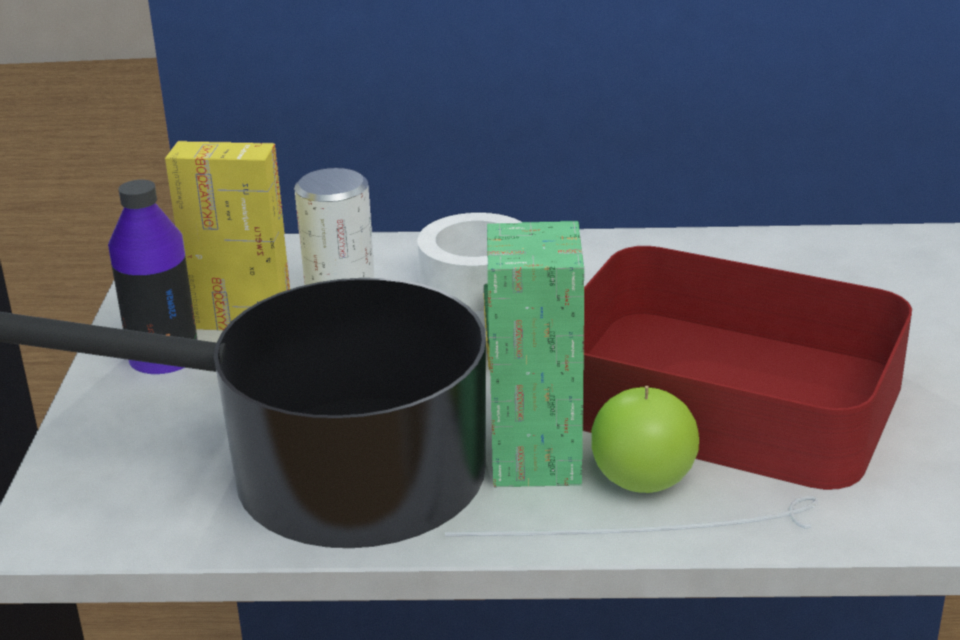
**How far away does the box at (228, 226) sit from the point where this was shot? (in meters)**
From where the picture was taken, the box at (228, 226) is about 1.24 metres away.

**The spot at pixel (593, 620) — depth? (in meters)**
Relative to the camera, the spot at pixel (593, 620) sits at a depth of 2.01 metres.

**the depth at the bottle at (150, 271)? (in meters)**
The estimated depth of the bottle at (150, 271) from the camera is 1.18 metres.

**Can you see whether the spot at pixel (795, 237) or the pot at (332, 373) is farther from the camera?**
Of the two, the spot at pixel (795, 237) and the pot at (332, 373), the farther is the spot at pixel (795, 237).

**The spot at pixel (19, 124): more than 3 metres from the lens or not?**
yes

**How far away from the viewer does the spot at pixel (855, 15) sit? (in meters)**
The range from the camera to the spot at pixel (855, 15) is 1.57 metres.

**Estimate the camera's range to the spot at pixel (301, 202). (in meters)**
The photo places the spot at pixel (301, 202) at a depth of 1.27 metres.

